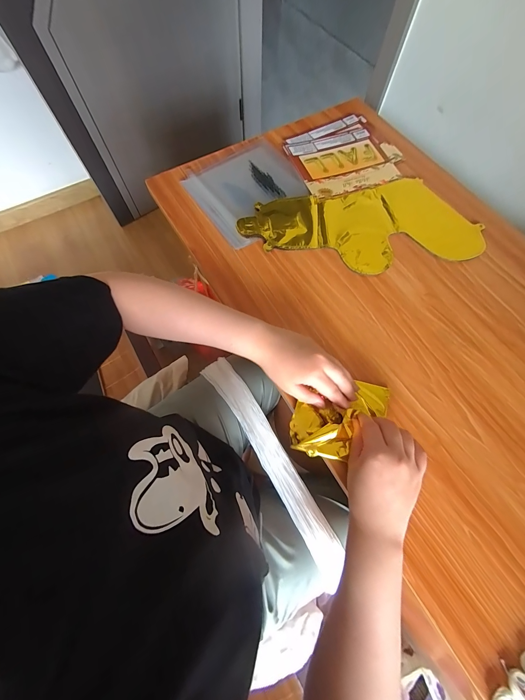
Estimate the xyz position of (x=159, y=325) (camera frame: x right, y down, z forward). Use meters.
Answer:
(-0.142, -0.034, 0.371)

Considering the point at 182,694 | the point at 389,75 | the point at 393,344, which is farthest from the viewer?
the point at 389,75

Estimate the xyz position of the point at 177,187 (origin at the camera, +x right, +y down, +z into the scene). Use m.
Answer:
(-0.166, -0.317, 0.525)

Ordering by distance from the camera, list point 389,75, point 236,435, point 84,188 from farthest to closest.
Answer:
point 84,188 → point 389,75 → point 236,435

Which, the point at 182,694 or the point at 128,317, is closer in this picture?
the point at 182,694

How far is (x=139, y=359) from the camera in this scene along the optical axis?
0.76 m

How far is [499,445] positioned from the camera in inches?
14.67

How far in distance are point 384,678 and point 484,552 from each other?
0.19 meters

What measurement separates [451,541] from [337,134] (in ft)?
2.49

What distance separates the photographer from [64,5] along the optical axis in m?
0.80

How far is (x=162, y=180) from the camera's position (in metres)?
0.54

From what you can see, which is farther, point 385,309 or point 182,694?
point 385,309

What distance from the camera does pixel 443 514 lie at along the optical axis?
0.34m

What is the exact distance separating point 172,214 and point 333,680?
68.2cm

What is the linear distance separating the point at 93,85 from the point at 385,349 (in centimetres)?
149.1

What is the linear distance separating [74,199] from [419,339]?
1.83 meters

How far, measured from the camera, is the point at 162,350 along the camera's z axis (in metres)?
1.22

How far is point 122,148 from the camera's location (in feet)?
4.26

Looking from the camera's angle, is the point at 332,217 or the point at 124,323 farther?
the point at 332,217

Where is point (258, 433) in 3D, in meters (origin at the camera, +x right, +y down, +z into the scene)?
(-0.009, 0.182, 0.583)

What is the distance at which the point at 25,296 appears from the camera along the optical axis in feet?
0.93

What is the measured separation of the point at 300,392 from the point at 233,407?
25.4 cm

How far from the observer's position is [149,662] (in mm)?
163
